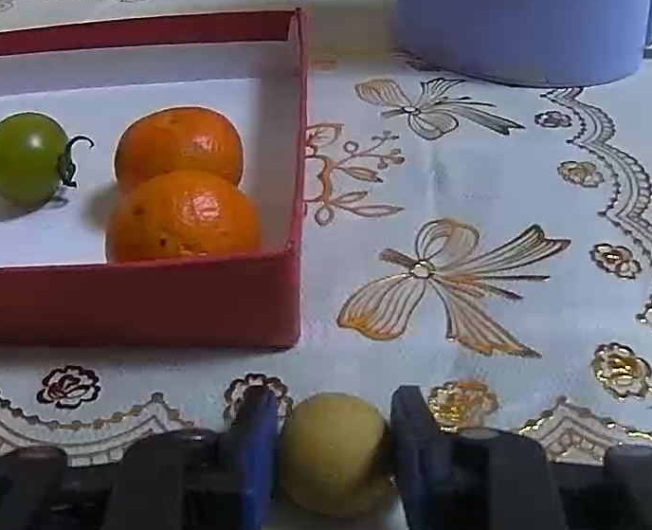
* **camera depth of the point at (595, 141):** 288 millimetres
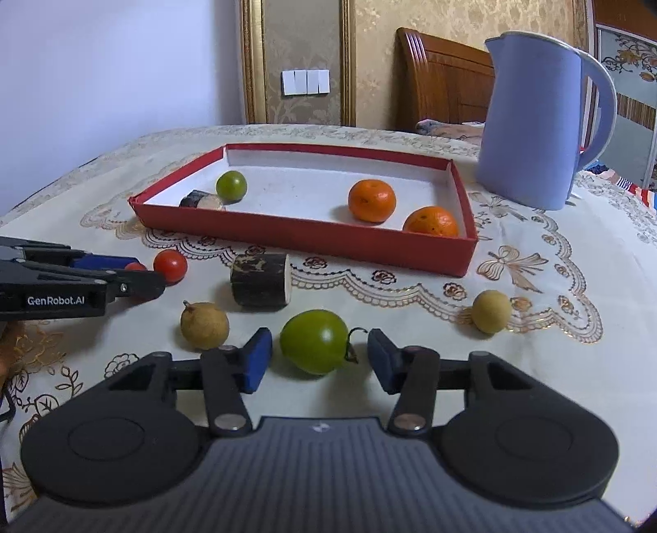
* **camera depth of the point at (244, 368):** 92 millimetres
